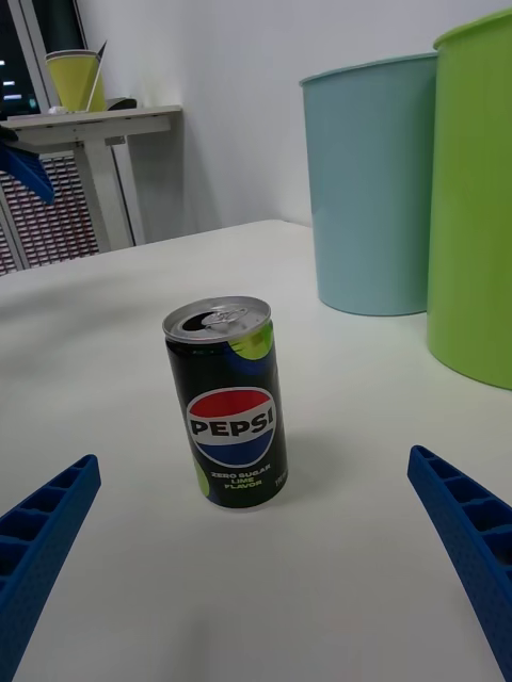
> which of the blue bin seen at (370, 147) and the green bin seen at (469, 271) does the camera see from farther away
Looks like the blue bin.
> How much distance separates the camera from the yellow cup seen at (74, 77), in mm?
1561 millimeters or so.
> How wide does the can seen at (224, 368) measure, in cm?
About 4.8 centimeters across.
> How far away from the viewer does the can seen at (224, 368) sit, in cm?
Looks like 18.3 centimeters.
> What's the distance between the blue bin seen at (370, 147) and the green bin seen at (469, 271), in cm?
roughly 14.5 centimeters
